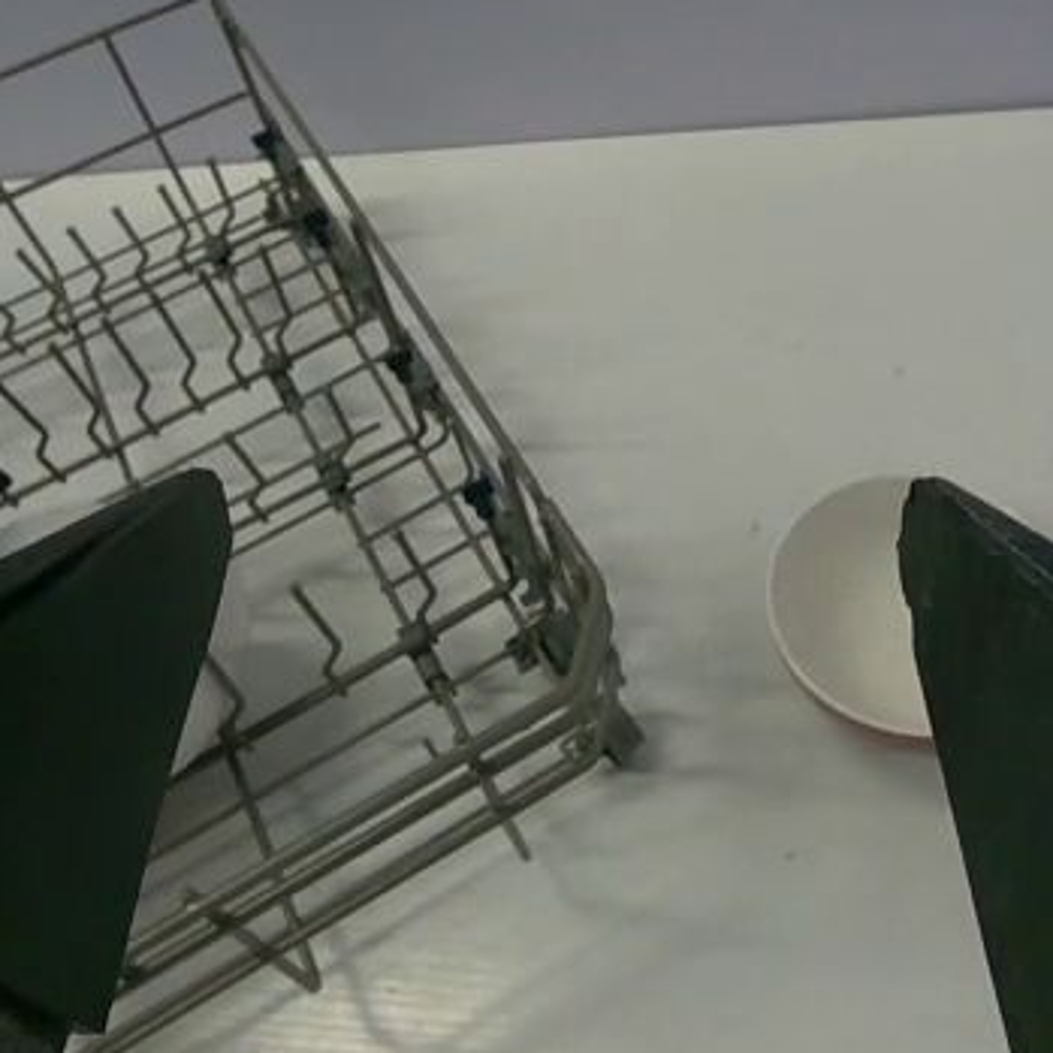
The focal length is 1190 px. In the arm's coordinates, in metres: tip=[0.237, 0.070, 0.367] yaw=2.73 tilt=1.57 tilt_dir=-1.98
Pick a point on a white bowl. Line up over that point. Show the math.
White bowl: at (837, 610)
Where the gripper would land: (733, 1045)
Error right in the picture ≈ 0.056 m
Error up in the picture ≈ 0.166 m
Picture right, in the arm's axes = (cos(yaw), sin(yaw)) = (cos(2.73), sin(2.73)) = (-0.916, 0.400)
Picture up, in the arm's axes = (-sin(yaw), cos(yaw)) = (-0.400, -0.916)
Move = error right × picture right + error up × picture up = 0.056 × (-0.916, 0.400) + 0.166 × (-0.400, -0.916) = (-0.118, -0.130) m
Goal = tip + move = (0.237, 0.070) + (-0.118, -0.130) = (0.119, -0.060) m
Distance to move = √((-0.118)² + (-0.130)²) = 0.176 m
Already lined up (within 0.02 m)? 0.176 ≥ 0.02, so no
